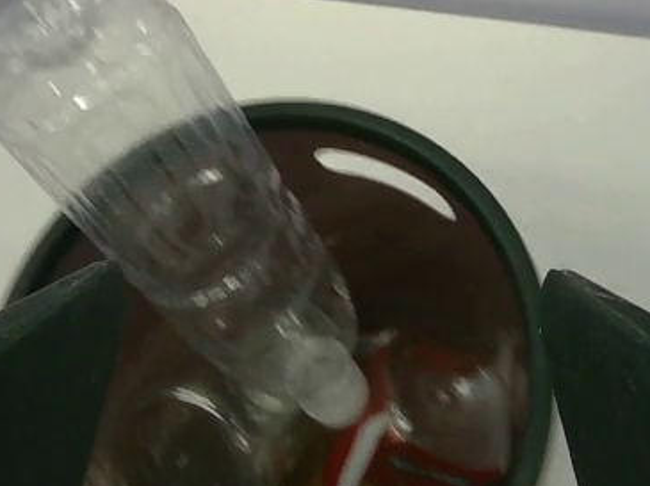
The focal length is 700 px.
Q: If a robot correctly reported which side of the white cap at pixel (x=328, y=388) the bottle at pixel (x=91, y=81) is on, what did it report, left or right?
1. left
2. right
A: 1. left
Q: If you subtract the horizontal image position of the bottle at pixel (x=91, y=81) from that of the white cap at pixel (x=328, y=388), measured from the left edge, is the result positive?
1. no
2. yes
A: 2. yes
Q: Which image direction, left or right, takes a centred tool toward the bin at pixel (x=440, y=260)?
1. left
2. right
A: 2. right
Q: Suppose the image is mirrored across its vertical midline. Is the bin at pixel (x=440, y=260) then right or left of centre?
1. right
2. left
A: 2. left
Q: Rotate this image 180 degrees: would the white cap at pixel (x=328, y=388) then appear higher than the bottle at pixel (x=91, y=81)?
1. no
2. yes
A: 2. yes
